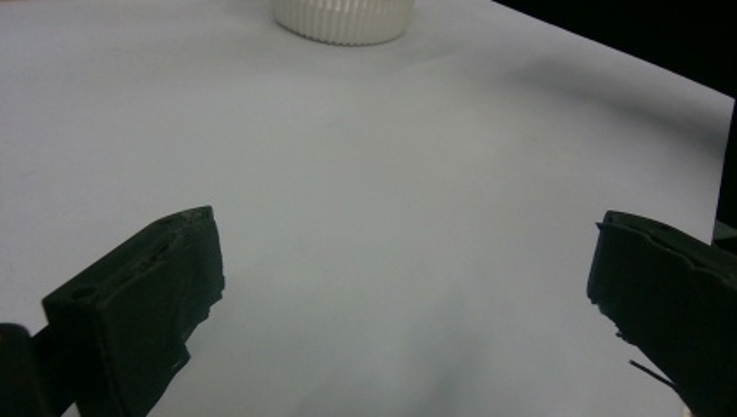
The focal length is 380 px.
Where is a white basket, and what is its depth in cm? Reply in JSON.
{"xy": [345, 21], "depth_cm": 33.8}
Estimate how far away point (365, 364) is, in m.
0.14
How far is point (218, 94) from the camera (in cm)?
25.8
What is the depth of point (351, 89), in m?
0.30
